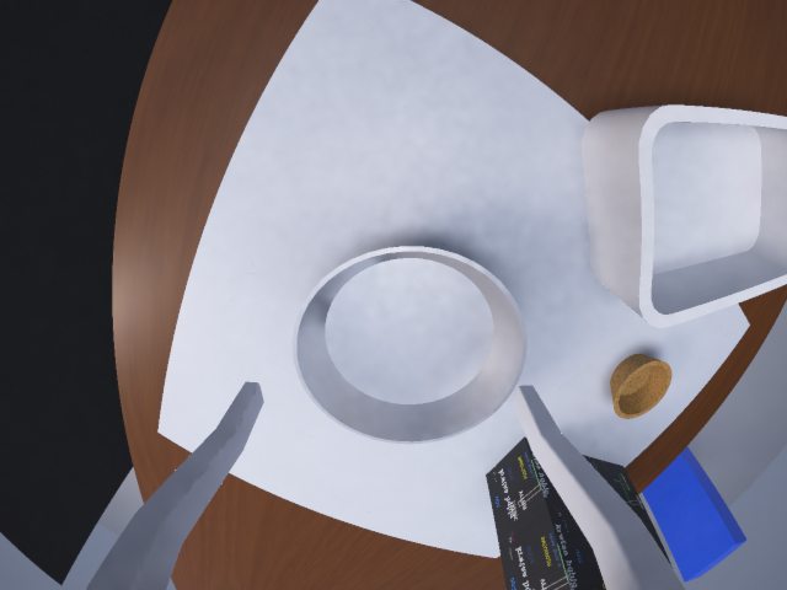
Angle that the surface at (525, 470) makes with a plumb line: 0°
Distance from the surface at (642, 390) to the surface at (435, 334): 17.3 cm
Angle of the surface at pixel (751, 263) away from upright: 0°
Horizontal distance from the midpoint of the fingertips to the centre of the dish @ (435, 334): 1.6 cm
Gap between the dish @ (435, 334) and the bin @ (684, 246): 5.4 cm
